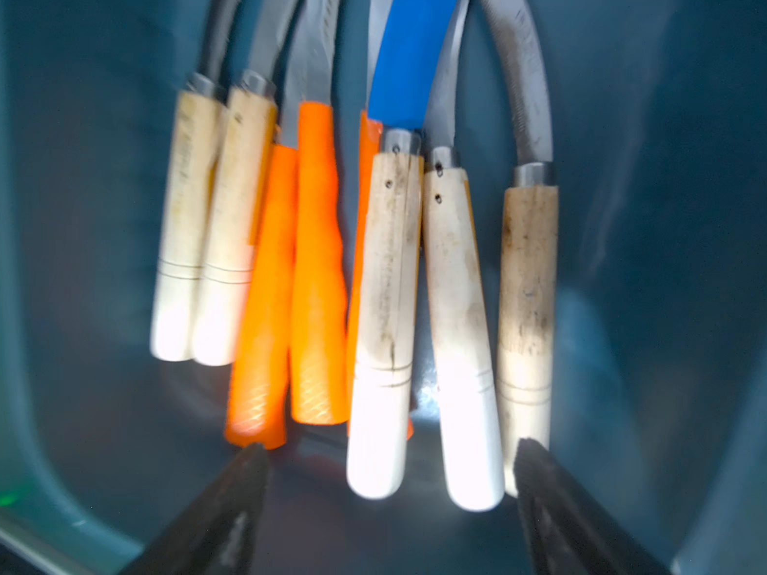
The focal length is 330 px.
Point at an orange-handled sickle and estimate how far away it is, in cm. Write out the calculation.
Position in the image: (319, 293)
Opposite edges: (295, 263), (341, 262)
Apparent span = √((341 − 295)² + (263 − 262)²) = 46 px
Physical span ≈ 2.3 cm
Depth = focal length × physical span / apparent span = 330 × 2.3 / 46 = 16.5 cm
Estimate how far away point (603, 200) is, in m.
0.143
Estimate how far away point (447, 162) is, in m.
0.132
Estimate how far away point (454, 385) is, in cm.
13.5
